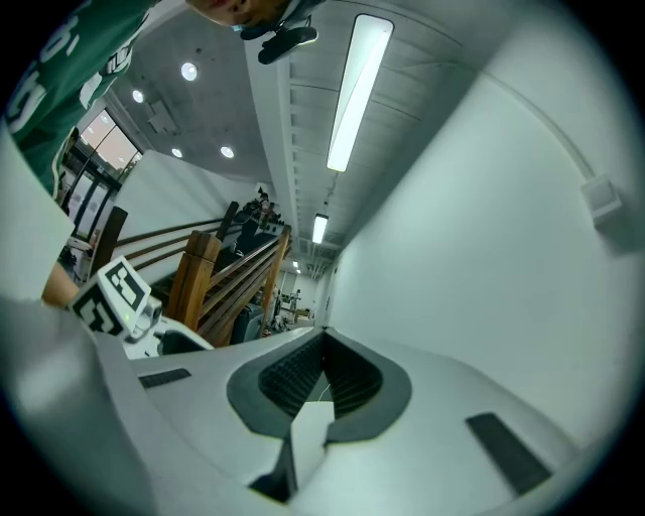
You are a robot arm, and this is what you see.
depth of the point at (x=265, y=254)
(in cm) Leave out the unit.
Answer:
229.6
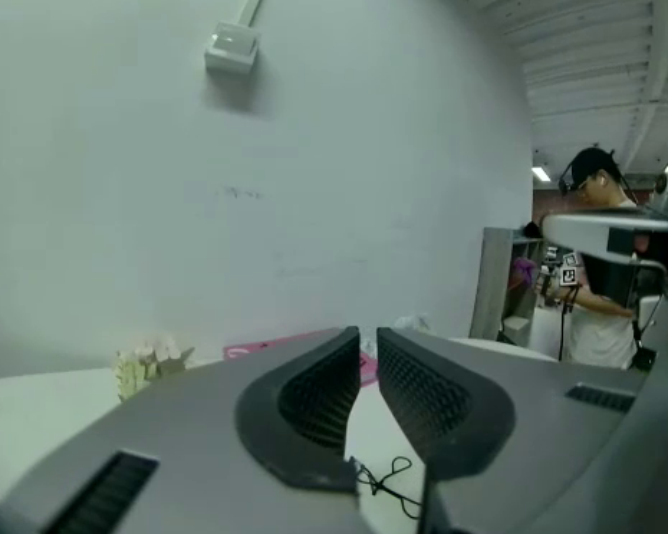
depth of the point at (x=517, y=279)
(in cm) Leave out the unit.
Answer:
86.5
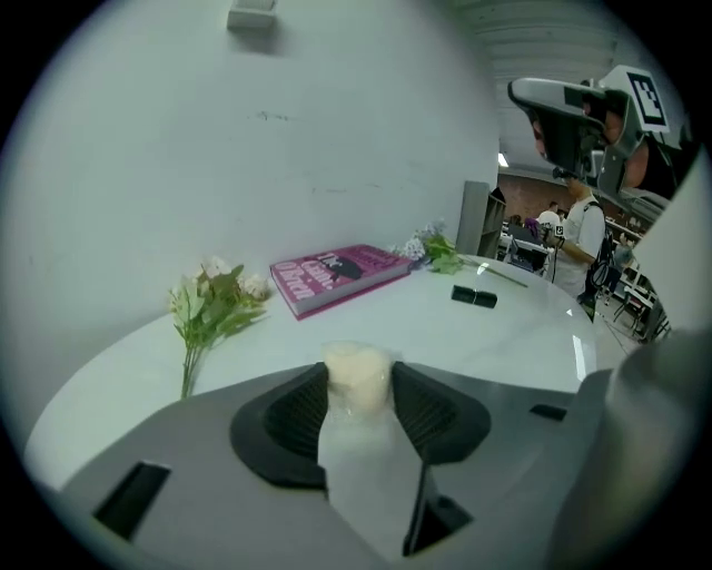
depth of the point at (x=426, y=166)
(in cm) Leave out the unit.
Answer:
51.0
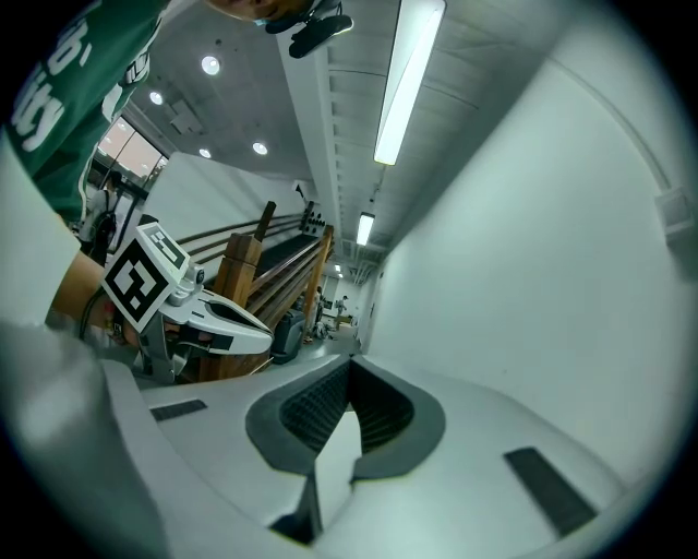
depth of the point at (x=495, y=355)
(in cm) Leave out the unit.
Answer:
44.4
